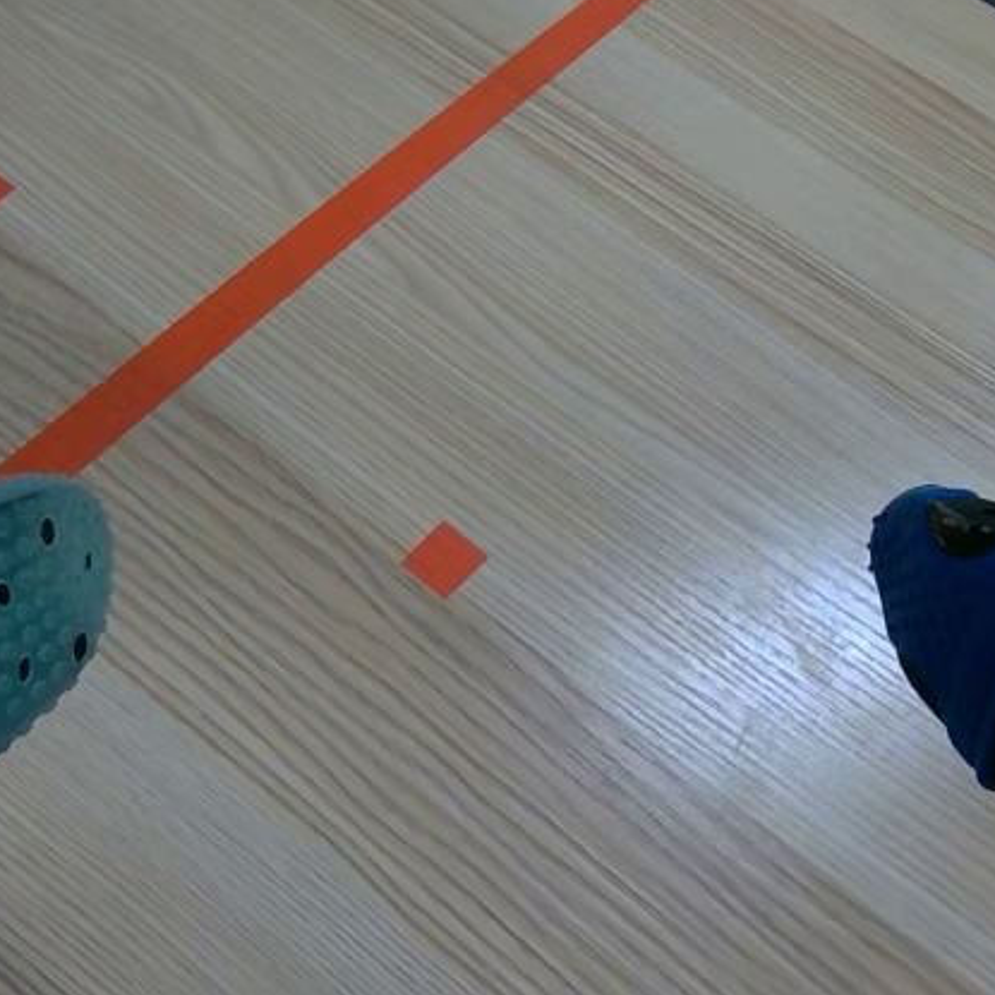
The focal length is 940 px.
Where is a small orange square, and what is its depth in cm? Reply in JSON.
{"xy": [444, 559], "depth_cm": 29.9}
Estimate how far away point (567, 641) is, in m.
0.294
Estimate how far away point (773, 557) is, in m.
0.317
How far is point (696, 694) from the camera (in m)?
0.293
